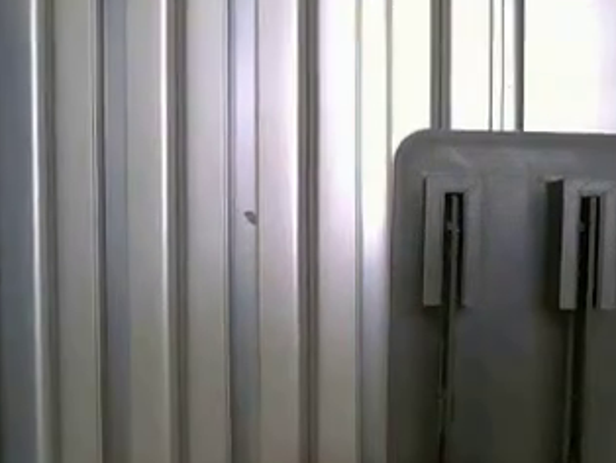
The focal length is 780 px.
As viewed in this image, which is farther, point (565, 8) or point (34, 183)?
point (34, 183)

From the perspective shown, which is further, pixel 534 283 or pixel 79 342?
pixel 79 342

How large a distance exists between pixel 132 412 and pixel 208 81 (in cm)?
10.5

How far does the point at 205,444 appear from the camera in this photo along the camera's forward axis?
24.2 cm

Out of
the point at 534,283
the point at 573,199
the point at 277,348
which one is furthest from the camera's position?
the point at 277,348

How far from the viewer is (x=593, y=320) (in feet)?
0.713

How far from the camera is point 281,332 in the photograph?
9.45 inches

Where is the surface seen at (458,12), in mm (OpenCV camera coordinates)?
(46, -66, 234)

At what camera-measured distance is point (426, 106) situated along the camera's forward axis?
235 millimetres

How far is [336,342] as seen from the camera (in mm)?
238

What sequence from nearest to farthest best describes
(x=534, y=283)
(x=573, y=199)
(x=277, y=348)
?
(x=573, y=199) < (x=534, y=283) < (x=277, y=348)

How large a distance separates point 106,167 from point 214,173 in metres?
0.034

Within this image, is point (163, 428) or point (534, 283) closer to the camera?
point (534, 283)

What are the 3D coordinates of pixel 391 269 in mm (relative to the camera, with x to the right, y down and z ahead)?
(25, 12, 231)

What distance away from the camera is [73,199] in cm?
24.9

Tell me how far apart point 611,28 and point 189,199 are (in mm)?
139

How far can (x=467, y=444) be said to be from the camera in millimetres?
221

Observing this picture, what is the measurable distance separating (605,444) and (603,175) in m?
0.079

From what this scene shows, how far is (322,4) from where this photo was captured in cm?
24.0

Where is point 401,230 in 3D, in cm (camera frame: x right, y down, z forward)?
(2.8, 0.0, 22.8)

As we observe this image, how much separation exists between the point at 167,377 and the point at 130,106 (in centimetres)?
8.4

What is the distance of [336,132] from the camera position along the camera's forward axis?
0.785 feet

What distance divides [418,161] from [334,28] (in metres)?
0.050
